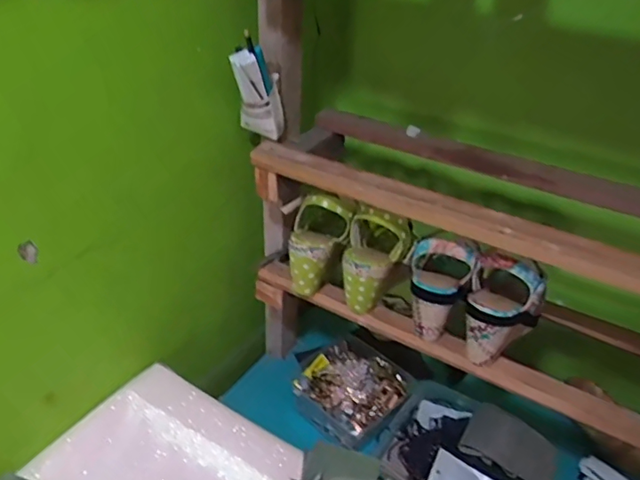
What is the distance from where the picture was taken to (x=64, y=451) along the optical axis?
2.205ft

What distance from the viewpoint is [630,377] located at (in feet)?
3.06

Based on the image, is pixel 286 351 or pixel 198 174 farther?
pixel 286 351

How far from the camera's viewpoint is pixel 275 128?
2.427 feet

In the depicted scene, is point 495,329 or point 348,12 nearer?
point 495,329

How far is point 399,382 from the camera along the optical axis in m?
0.89

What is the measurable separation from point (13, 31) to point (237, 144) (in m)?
0.36

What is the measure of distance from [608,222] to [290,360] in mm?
587

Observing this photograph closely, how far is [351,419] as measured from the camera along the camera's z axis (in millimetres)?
837

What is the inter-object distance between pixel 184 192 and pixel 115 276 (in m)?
0.15

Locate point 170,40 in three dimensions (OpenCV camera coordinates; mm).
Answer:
(-178, -237, 646)

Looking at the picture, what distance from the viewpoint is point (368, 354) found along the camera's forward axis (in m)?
0.95

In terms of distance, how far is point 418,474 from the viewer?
760 millimetres

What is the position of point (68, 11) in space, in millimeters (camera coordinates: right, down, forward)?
(-240, -219, 520)

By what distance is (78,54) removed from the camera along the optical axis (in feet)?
1.83

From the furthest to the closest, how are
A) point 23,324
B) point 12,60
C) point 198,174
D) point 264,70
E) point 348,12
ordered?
point 348,12 > point 198,174 > point 264,70 > point 23,324 > point 12,60

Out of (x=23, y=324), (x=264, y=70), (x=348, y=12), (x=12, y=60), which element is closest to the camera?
(x=12, y=60)

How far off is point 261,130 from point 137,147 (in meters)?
0.16

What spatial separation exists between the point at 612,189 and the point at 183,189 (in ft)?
1.84

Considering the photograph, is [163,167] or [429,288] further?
[163,167]

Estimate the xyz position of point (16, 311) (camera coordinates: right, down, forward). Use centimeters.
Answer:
(-32.6, 7.7, 58.4)

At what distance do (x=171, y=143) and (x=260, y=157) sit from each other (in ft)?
0.40

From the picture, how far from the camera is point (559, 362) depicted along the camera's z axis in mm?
986
